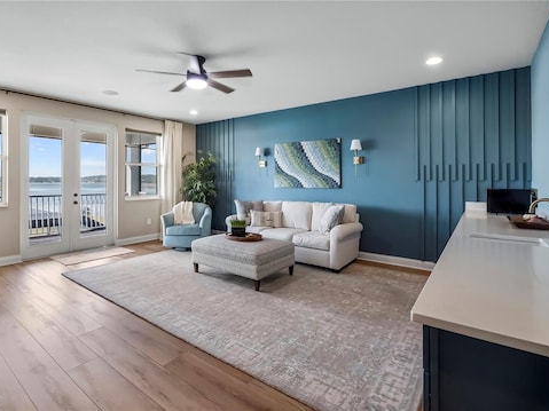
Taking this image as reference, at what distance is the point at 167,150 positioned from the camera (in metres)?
6.35

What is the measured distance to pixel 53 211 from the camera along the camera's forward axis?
5.24m

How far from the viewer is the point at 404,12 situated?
2566mm

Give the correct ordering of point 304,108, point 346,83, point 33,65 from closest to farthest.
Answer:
point 33,65 < point 346,83 < point 304,108

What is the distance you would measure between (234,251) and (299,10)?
2.37 meters

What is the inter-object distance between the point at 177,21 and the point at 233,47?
640mm

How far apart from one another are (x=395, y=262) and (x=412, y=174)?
1263 millimetres

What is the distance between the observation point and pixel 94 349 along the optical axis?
7.15 ft

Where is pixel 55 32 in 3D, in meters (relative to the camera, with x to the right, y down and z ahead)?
(-1.93, -1.52, 2.68)

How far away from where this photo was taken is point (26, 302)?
2.95 m

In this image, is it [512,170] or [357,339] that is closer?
[357,339]

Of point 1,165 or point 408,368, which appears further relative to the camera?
point 1,165

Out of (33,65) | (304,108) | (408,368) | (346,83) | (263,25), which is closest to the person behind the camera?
(408,368)

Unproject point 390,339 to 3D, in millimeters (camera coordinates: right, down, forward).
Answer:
(855, 1002, 2462)

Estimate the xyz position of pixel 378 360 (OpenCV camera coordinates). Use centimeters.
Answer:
(68, 103, 218)

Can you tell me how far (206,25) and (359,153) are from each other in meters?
3.04

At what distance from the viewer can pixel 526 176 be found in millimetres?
3878

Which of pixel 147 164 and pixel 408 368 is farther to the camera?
pixel 147 164

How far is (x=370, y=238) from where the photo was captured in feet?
16.1

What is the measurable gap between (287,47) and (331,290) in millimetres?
2538

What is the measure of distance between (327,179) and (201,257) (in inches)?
97.3

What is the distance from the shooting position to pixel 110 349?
2196 mm

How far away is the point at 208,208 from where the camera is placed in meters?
5.66
